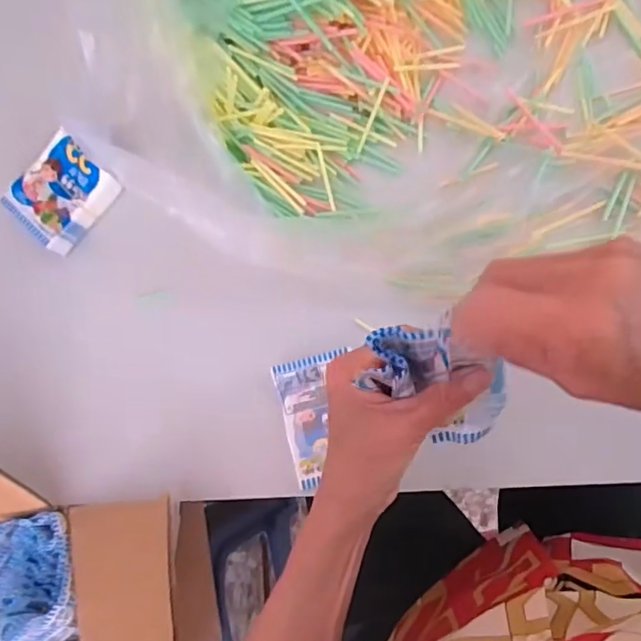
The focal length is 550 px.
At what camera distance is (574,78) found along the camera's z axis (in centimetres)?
45.8

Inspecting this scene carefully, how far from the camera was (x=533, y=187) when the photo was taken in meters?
0.437

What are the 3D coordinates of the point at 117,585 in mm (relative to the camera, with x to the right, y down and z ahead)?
(-186, 247, 488)

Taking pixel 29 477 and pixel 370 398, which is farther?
pixel 29 477

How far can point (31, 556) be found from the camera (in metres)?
0.464

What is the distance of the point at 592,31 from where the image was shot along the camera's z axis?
1.524 ft

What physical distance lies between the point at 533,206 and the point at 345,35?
0.652 feet

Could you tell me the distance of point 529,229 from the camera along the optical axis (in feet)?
1.426

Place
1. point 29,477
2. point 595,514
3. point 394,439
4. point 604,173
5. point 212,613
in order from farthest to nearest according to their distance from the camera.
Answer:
1. point 212,613
2. point 595,514
3. point 29,477
4. point 604,173
5. point 394,439

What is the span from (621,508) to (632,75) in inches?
16.57

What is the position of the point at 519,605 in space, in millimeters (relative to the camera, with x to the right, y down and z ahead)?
(119, 170, 296)

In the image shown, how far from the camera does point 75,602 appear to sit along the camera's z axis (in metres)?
0.455

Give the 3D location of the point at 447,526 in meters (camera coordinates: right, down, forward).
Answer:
(0.144, 0.234, 0.579)

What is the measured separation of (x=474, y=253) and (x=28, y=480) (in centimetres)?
42.3

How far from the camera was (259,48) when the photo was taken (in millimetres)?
482

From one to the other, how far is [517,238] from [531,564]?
264mm

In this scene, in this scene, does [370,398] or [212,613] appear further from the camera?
[212,613]

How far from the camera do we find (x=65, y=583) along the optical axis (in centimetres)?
45.4

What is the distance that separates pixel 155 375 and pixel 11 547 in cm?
20.0

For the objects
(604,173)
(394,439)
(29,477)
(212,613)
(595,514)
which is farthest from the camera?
(212,613)

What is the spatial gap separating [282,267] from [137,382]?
0.216 metres

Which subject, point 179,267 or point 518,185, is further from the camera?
point 179,267

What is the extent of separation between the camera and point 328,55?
478 mm
